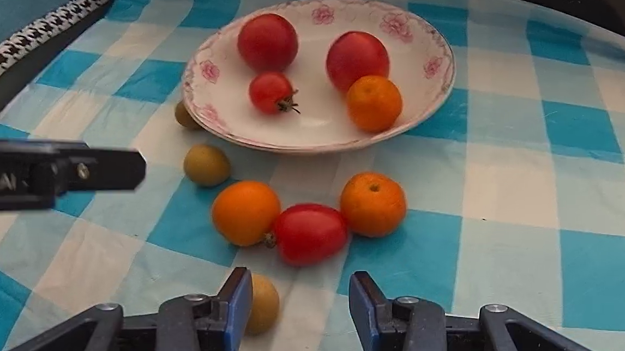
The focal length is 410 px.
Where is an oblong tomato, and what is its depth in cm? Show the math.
Pixel: (310, 234)
Edges: (276, 244), (346, 220)
Apparent size = √((346 - 276)² + (244 - 220)²) = 74 px
Actual size ≈ 3.5 cm
Depth = focal length × actual size / apparent size = 410 × 3.5 / 74 = 19.4 cm
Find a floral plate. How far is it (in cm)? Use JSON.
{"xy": [404, 16], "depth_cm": 28.8}
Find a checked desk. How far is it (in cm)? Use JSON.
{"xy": [541, 188], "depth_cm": 20.6}
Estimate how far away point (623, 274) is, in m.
0.159
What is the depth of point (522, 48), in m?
0.293
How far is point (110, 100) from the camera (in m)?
0.311
